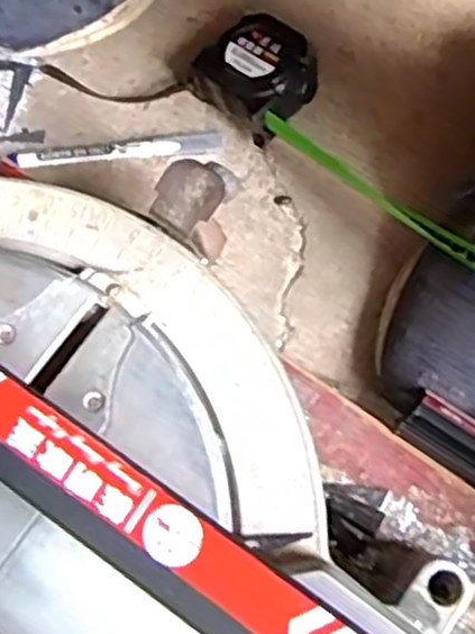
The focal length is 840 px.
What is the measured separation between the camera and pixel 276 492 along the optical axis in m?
0.400

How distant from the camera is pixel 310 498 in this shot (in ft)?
1.304

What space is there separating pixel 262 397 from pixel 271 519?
58mm

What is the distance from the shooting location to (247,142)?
0.545 m

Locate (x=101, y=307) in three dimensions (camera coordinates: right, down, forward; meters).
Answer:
(-0.066, -0.005, 0.407)

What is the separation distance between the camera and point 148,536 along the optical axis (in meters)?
0.326

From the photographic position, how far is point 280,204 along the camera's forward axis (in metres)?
0.534

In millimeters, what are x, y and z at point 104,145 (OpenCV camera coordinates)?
(-87, -112, 545)

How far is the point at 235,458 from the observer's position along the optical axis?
0.405 meters

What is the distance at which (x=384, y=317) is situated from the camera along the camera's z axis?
49.6cm

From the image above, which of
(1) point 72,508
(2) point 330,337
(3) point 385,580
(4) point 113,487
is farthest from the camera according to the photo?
(2) point 330,337

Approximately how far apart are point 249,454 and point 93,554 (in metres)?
0.086

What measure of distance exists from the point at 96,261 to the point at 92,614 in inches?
6.74

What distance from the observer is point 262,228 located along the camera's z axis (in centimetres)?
53.0

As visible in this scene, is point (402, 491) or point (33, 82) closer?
point (402, 491)

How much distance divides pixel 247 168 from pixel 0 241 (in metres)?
0.178

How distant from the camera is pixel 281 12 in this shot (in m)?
0.568

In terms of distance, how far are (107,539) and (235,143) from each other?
0.276 m

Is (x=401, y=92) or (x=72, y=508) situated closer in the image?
(x=72, y=508)

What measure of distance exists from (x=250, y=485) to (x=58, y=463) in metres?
0.105

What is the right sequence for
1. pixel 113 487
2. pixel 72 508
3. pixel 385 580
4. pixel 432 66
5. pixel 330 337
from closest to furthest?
1. pixel 113 487
2. pixel 72 508
3. pixel 385 580
4. pixel 330 337
5. pixel 432 66

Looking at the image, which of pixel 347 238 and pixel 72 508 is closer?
pixel 72 508

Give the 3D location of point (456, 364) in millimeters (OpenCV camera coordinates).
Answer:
(119, 26, 457)
